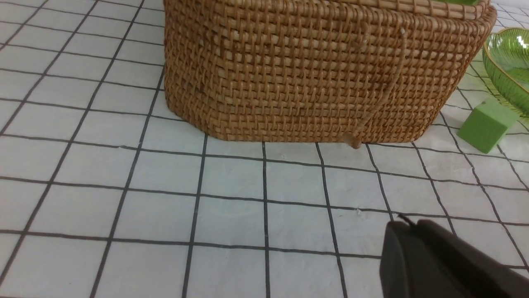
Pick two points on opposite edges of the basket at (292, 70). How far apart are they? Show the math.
True size ≈ 24.7 cm
Opposite edges: (165, 73), (464, 73)
Apparent size = 464 - 165 = 299 px
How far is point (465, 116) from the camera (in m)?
0.41
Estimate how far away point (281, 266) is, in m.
0.24
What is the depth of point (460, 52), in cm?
29.3
